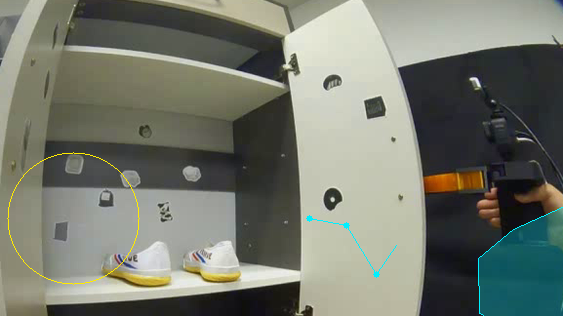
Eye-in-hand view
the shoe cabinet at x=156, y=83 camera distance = 570 mm
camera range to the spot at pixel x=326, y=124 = 560 mm
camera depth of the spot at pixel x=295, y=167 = 612 mm
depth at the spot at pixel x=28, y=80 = 163 mm
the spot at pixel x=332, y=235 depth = 506 mm
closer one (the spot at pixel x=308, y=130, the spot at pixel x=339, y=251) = the spot at pixel x=339, y=251
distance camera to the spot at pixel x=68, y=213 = 512 mm
